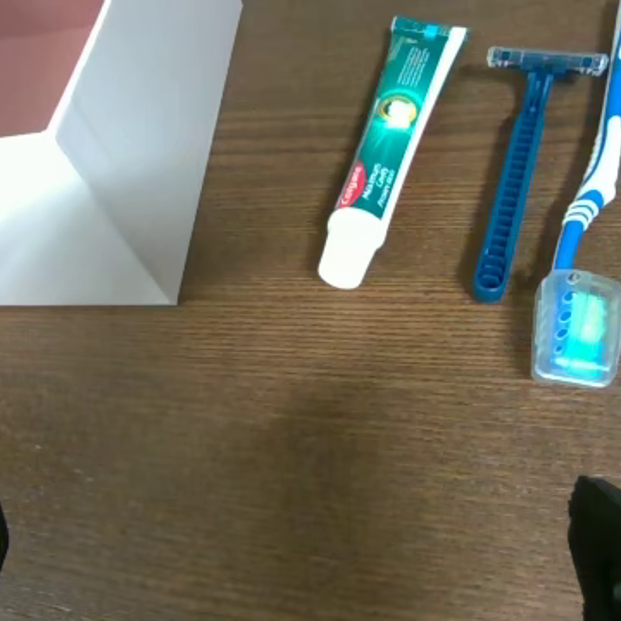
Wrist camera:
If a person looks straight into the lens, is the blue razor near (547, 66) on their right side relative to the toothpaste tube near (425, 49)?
No.
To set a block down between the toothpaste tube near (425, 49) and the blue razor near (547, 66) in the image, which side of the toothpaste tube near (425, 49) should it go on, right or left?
Right.
